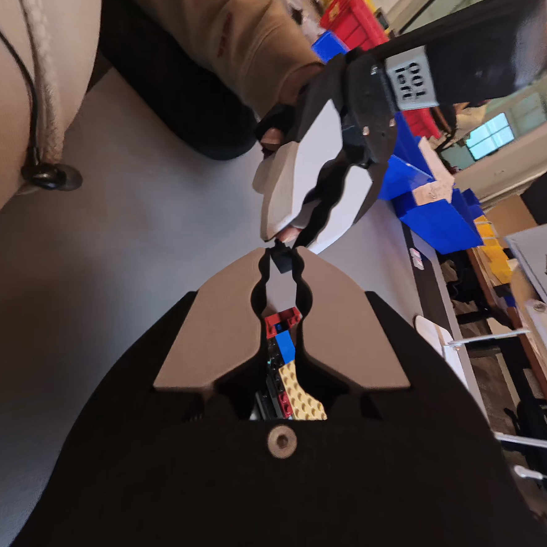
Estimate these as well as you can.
In terms of distance to the camera, between pixel column 5, row 286 and pixel column 57, row 525 the larger belongs to pixel column 5, row 286.
In this image, the depth of pixel column 453, row 275 is roughly 2.660 m.
Relative to the camera, pixel column 543, row 432 sits at a depth of 1.267 m.
Between pixel column 270, row 98 and pixel column 312, row 99, the one lying at greater depth is pixel column 270, row 98.
Pixel column 69, row 273 lies at roughly 0.150 m from the camera.
